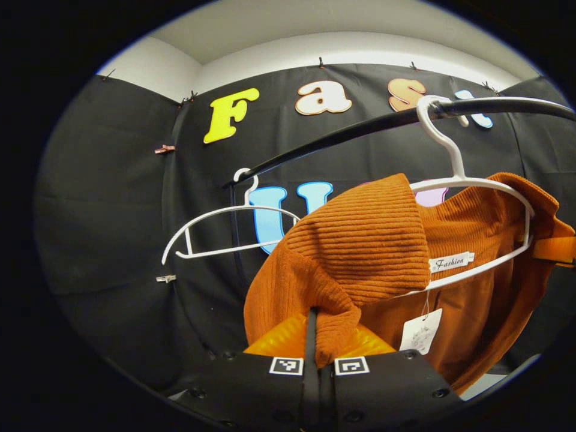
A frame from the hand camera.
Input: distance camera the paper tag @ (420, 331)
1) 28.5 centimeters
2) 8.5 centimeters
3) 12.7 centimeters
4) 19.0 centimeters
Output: 3)
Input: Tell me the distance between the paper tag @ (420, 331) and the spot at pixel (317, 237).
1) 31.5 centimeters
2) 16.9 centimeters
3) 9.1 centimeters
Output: 2)
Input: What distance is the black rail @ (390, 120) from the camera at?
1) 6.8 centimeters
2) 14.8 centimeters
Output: 2)
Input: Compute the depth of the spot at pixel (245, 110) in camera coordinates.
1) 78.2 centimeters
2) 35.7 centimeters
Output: 1)
